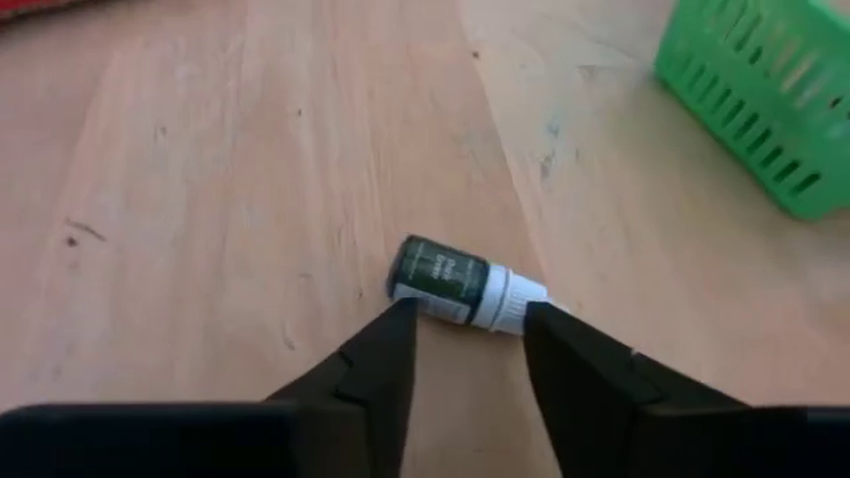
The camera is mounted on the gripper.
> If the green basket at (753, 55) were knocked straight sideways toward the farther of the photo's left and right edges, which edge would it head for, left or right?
Left
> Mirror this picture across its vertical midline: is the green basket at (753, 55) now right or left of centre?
Left
